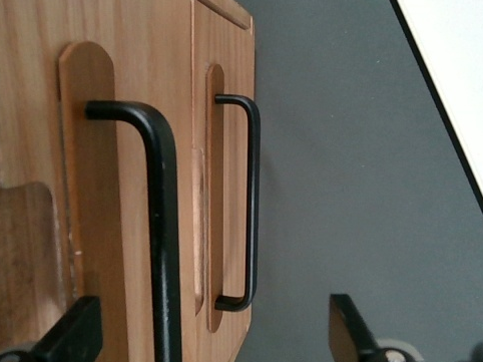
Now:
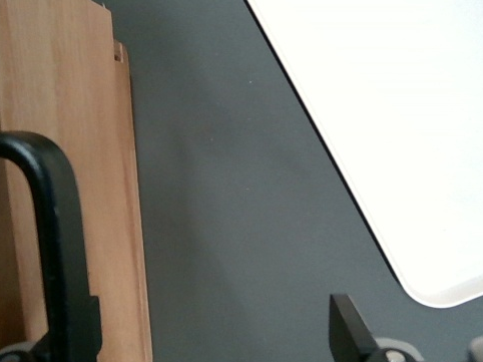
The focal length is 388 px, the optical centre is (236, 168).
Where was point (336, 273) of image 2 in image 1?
[445, 254]
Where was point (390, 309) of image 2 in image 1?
out of view
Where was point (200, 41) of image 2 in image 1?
[330, 18]
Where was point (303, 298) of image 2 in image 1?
[408, 275]
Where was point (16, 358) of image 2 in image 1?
on the gripper
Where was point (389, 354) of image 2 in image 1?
on the gripper
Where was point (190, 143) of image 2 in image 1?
[310, 118]
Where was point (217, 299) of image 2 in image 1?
[321, 268]
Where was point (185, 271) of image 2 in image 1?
[292, 239]
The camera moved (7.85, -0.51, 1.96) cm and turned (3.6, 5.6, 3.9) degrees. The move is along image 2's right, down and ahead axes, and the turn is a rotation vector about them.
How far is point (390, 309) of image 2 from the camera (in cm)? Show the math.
In image 1: out of view, so can't triangulate
Depth by eye ≈ 36.5 cm
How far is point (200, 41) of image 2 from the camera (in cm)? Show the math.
In image 1: (330, 18)
Lens distortion: small
Corrected for the turn = (330, 18) rotated by (-3.6, -5.6, -3.9) degrees = (280, 43)
Shift in x = 280 − 200 = 80 px
Pixels from centre = 280 − 236 = 44 px
Depth = (focal length × move right − pixels from centre × move ahead) ÷ shift = (388 × 7.85 − 44 × 1.96) ÷ 80 = (3045.8 − 86.24) ÷ 80 = 2959.56 ÷ 80 = 37.0 cm
